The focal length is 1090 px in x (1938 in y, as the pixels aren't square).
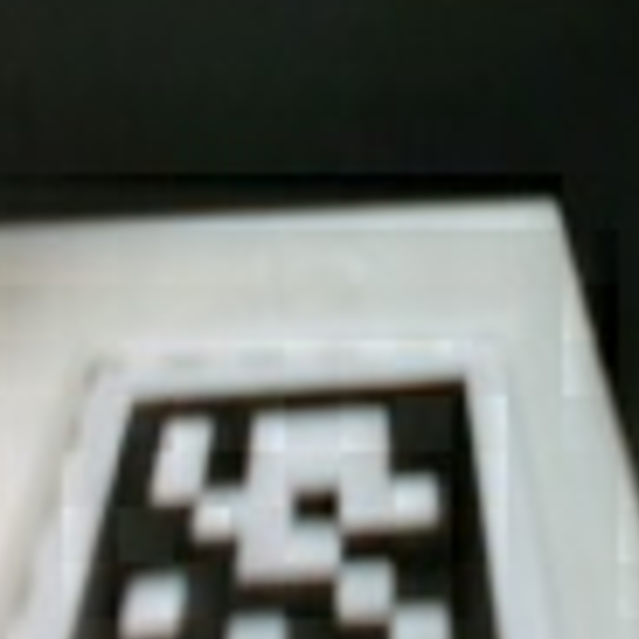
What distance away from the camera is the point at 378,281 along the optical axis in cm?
7.8

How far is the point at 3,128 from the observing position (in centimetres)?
9.3

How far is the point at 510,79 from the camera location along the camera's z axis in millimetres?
90

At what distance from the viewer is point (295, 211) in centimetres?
9.3

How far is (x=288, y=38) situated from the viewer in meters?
0.09

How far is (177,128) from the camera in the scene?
0.09 m

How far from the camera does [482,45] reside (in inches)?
3.52

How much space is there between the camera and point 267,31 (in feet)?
0.30

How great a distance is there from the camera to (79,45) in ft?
0.30
